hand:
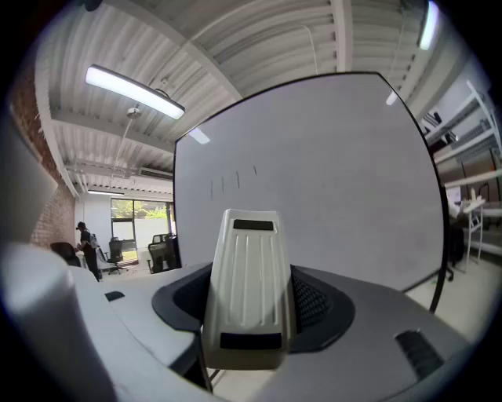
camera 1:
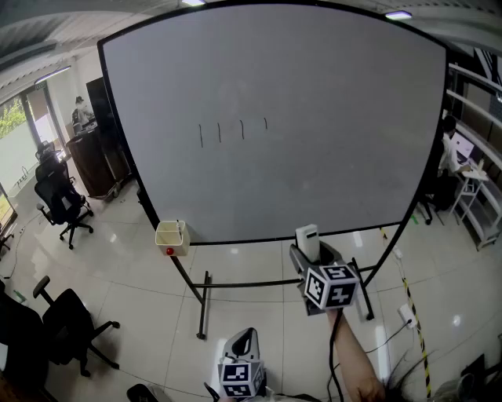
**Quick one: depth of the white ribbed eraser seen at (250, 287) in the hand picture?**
~6.9 cm

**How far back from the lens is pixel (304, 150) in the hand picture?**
~34.4 cm

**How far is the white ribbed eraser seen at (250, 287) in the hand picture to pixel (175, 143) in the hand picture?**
~85.2 cm

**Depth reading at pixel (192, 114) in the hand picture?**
~153.0 cm

